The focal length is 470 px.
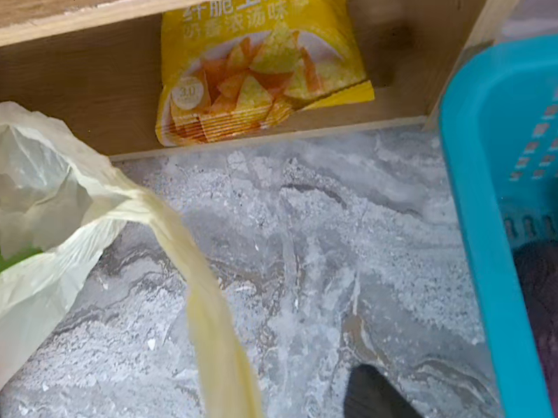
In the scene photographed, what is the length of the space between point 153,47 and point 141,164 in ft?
0.262

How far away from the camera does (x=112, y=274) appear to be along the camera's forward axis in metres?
0.310

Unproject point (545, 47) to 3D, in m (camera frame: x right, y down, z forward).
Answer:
(0.102, -0.062, 0.207)

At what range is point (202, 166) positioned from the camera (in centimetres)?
32.0

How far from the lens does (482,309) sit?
0.627 ft

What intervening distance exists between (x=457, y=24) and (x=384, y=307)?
14.9 cm

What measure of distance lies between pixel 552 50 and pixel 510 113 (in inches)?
1.17

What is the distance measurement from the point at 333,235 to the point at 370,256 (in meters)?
0.023

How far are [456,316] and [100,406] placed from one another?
0.693 ft

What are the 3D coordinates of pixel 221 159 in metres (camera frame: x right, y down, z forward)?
(-0.041, -0.032, 0.320)

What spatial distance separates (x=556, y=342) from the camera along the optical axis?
247mm

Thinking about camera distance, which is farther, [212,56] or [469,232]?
[212,56]

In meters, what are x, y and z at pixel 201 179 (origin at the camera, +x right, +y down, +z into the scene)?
(-0.055, -0.019, 0.318)

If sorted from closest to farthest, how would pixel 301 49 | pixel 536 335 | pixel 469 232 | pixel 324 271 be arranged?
pixel 469 232 < pixel 536 335 < pixel 301 49 < pixel 324 271

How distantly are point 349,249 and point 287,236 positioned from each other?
0.119 ft

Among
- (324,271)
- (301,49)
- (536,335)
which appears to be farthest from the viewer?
(324,271)

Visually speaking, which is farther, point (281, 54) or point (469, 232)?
point (281, 54)

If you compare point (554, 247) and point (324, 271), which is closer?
point (554, 247)

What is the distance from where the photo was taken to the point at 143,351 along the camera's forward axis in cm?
29.9

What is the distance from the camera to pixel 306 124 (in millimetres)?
296

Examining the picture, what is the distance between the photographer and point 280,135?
29.8cm

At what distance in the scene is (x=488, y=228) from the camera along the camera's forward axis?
0.642ft

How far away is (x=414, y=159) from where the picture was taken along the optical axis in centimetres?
30.9
